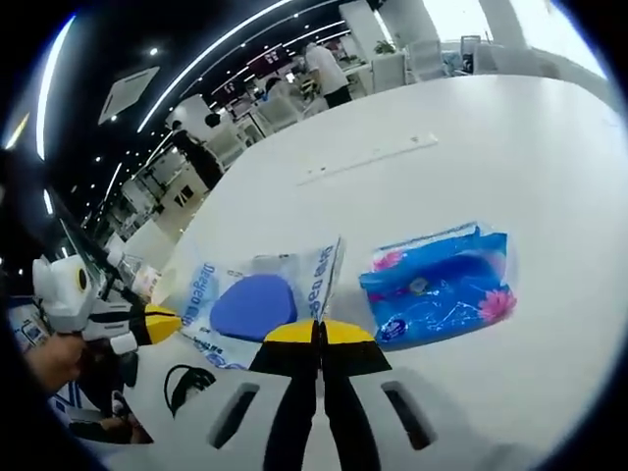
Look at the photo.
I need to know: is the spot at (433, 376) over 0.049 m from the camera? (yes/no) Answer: yes
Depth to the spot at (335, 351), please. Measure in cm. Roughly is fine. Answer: about 8 cm
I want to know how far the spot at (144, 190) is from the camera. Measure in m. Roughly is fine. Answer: about 4.10 m
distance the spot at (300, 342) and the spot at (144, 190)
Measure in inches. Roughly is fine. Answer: about 248 in
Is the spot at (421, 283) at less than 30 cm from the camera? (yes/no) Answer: yes
